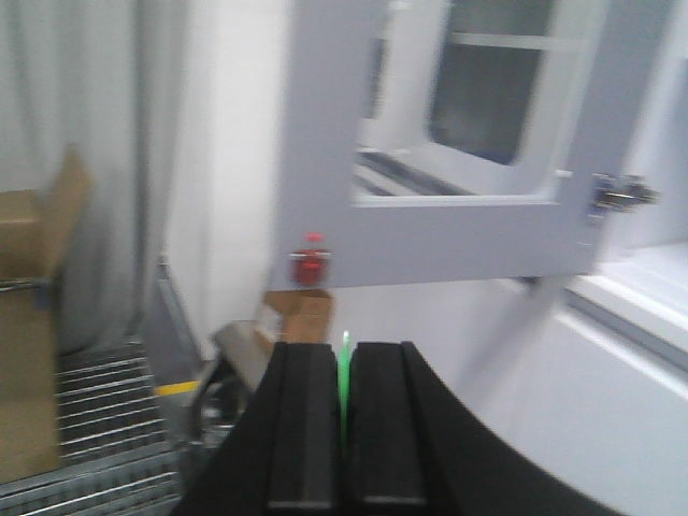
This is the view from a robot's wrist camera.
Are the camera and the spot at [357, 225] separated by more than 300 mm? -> Yes.
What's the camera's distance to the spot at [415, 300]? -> 1037 mm.
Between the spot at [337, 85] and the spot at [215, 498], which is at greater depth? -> The spot at [337, 85].
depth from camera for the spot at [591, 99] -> 611 mm.
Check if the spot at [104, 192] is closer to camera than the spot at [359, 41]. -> No.
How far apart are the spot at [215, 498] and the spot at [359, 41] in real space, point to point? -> 472 mm.
